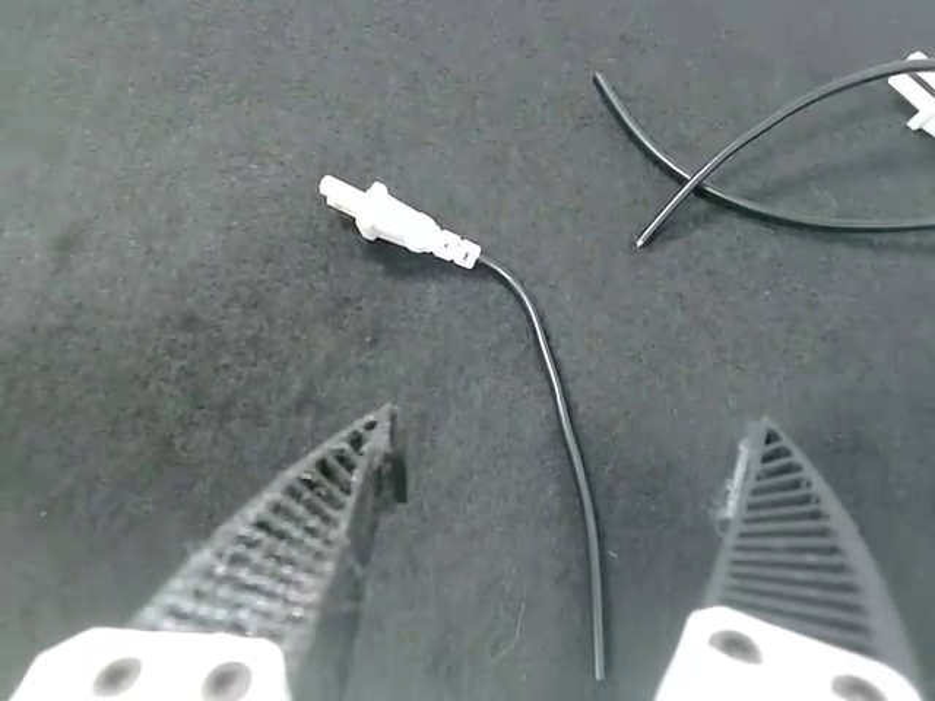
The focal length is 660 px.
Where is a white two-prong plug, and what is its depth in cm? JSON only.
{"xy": [384, 218], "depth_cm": 20.4}
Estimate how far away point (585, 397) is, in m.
0.197
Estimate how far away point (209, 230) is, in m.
0.228
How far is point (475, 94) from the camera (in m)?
0.246
